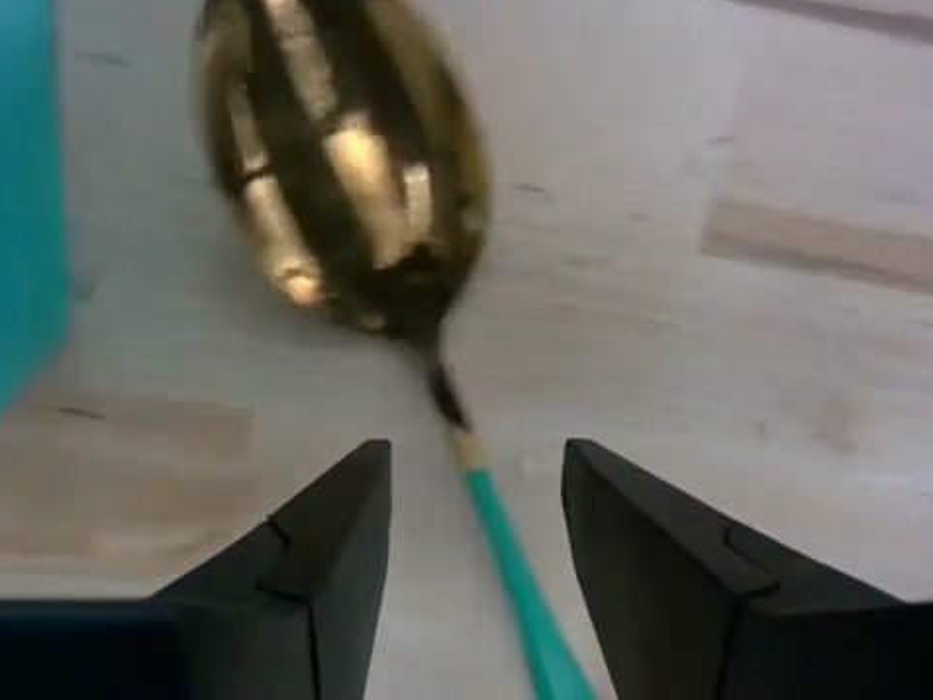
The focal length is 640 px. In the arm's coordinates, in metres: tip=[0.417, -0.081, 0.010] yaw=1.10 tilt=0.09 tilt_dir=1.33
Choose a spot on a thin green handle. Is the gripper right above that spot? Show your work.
Thin green handle: pixel (508, 565)
Spot straight below the gripper: (465, 411)
Error right in the image ≈ 0.011 m
Error up in the image ≈ -0.037 m
Image right, in the arm's axes = (cos(yaw), sin(yaw)) = (cos(1.10), sin(1.10)) = (0.454, 0.891)
Image up, in the arm's axes = (-sin(yaw), cos(yaw)) = (-0.891, 0.454)
Move = error right · image right + error up · image up = 0.011 · (0.454, 0.891) + (-0.037) · (-0.891, 0.454) = (0.038, -0.007) m
Target = tip + move = (0.417, -0.081) + (0.038, -0.007) = (0.455, -0.088) m
Length of the move = √(0.038² + (-0.007)²) = 0.039 m
Lined up (within 0.02 m)? 0.039 ≥ 0.02, so no
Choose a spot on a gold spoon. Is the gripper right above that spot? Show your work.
Gold spoon: pixel (343, 159)
Spot straight below the gripper: (465, 411)
Error right in the image ≈ -0.021 m
Error up in the image ≈ 0.051 m
Image right, in the arm's axes = (cos(yaw), sin(yaw)) = (cos(1.10), sin(1.10)) = (0.454, 0.891)
Image up, in the arm's axes = (-sin(yaw), cos(yaw)) = (-0.891, 0.454)
Move = error right · image right + error up · image up = -0.021 · (0.454, 0.891) + 0.051 · (-0.891, 0.454) = (-0.055, 0.004) m
Target = tip + move = (0.417, -0.081) + (-0.055, 0.004) = (0.362, -0.077) m
Length of the move = √((-0.055)² + 0.004²) = 0.055 m
Lined up (within 0.02 m)? 0.055 ≥ 0.02, so no
